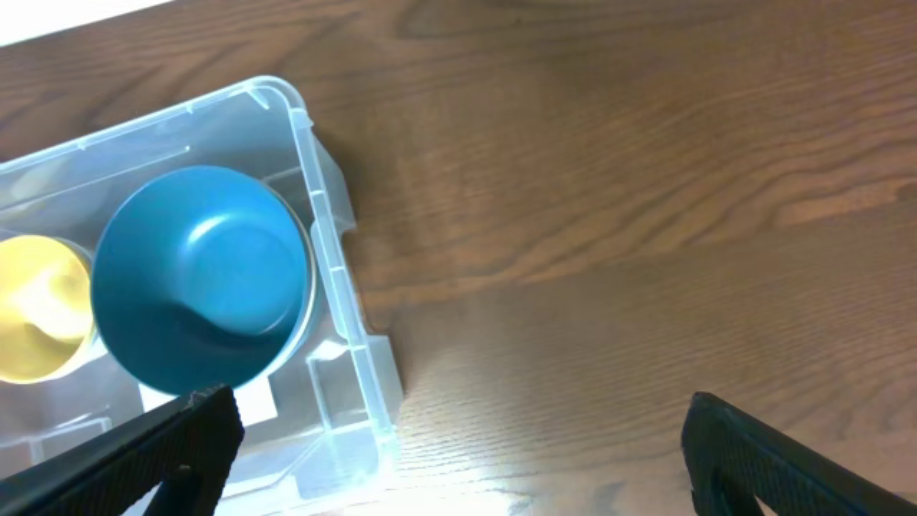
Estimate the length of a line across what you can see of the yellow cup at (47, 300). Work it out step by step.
Physical span: about 12.2 cm
Endpoints: (47, 237), (47, 379)
Apparent span = 379 - 237 = 142 px
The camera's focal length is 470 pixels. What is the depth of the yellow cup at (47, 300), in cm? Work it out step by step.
Depth = focal length * physical span / apparent span = 470 * 12.2 / 142 = 40.4 cm
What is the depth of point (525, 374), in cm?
40.3
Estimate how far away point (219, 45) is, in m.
0.455
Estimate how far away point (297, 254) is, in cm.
38.3
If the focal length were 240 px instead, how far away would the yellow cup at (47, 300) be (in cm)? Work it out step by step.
Depth = focal length * physical span / apparent span = 240 * 12.2 / 142 = 20.6 cm
